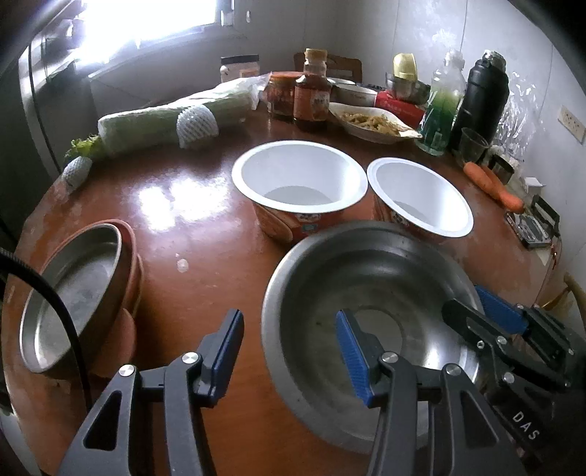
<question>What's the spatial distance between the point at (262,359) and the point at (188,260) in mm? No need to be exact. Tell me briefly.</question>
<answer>Straight line: 103 mm.</answer>
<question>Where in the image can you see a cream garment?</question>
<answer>This photo doesn't show any cream garment.</answer>
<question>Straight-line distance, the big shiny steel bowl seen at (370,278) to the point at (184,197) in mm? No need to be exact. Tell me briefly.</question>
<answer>Around 208 mm, point to point.</answer>
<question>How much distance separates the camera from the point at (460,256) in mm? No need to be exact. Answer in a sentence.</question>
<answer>It's roughly 196 mm from the lens.</answer>
